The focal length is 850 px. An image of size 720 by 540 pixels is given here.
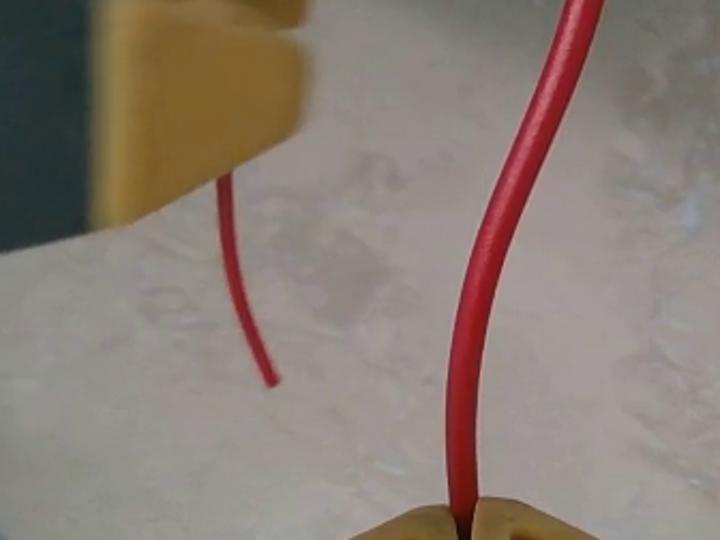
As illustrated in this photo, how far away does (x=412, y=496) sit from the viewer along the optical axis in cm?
35.8

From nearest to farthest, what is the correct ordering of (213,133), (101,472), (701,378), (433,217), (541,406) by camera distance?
(213,133) < (701,378) < (541,406) < (433,217) < (101,472)

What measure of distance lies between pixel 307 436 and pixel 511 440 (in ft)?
0.31

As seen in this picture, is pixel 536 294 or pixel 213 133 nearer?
pixel 213 133

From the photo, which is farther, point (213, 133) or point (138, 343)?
point (138, 343)

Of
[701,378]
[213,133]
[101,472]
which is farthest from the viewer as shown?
[101,472]

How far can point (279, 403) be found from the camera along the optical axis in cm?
39.8

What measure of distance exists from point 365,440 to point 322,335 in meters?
0.06

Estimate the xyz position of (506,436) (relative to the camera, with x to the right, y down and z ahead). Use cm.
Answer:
(6.1, 6.9, 34.8)

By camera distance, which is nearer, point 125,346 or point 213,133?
point 213,133

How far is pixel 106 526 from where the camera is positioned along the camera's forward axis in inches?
16.40

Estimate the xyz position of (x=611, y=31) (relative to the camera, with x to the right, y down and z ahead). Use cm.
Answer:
(12.0, -11.4, 38.7)

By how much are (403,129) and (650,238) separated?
0.444 feet

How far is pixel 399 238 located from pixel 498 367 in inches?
3.14

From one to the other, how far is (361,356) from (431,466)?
6.0cm

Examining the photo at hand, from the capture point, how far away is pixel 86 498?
0.43 meters

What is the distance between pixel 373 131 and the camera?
1.394 feet

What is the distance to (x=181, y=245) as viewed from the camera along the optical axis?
45.3 cm

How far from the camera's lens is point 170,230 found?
45.9 centimetres

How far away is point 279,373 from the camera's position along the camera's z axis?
40.3cm

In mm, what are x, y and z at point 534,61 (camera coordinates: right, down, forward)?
(85, -101, 399)

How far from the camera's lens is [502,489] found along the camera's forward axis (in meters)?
0.34
